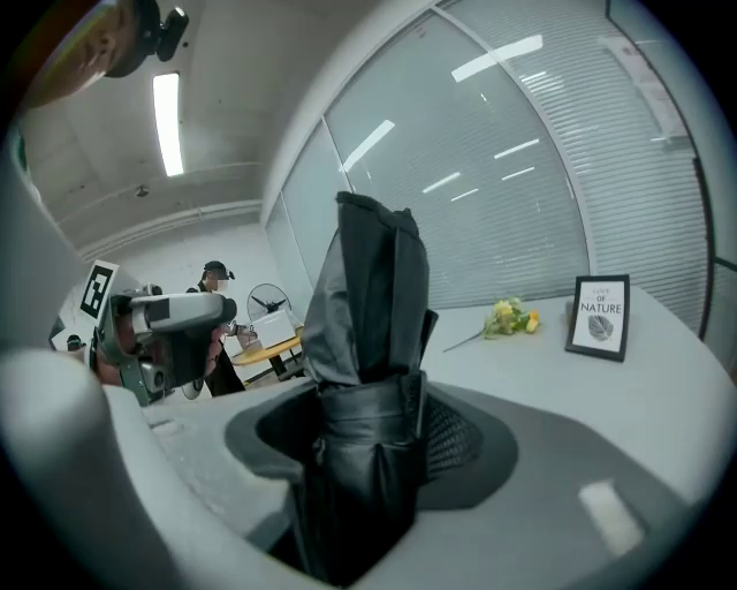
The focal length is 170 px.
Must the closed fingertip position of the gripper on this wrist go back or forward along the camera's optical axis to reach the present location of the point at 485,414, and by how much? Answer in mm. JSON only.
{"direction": "back", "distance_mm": 48}

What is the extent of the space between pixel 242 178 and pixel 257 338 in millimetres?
2947

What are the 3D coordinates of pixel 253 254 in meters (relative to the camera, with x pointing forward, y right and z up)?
(2.655, -2.043, 0.667)

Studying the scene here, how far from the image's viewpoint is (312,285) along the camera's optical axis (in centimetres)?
196.5

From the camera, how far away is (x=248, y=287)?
2543mm

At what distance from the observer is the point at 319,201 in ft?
4.60

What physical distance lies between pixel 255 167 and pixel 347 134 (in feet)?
8.25

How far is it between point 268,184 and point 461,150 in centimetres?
259.1

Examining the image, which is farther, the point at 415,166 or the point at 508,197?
the point at 415,166

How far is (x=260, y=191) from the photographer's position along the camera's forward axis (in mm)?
2390

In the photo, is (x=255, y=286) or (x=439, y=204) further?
(x=255, y=286)

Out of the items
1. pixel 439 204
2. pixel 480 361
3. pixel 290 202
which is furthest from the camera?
pixel 290 202

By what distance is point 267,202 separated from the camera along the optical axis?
227.3cm

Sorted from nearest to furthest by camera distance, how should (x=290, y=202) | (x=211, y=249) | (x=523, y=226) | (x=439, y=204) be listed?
1. (x=523, y=226)
2. (x=439, y=204)
3. (x=290, y=202)
4. (x=211, y=249)

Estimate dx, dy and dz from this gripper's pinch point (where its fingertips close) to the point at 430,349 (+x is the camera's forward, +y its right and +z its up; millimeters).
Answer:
(482, 217, -152)

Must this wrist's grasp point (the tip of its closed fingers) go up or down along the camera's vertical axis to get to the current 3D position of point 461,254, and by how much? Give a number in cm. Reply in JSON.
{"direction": "up", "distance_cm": 24.0}

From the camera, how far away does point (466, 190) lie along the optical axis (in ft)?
2.17

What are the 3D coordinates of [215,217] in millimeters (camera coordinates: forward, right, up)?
(2095, -2478, 1199)

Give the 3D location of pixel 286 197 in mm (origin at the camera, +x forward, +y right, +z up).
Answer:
(1833, -1033, 1149)

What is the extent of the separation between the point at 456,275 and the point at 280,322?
1367mm

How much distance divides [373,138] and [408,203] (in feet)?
1.61

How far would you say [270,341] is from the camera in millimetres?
1324

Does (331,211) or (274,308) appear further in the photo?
(274,308)

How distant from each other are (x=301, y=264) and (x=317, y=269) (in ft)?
1.28

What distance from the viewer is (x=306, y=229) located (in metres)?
1.70

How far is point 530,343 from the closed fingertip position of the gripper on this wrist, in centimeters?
54.0

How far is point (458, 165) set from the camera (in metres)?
0.64
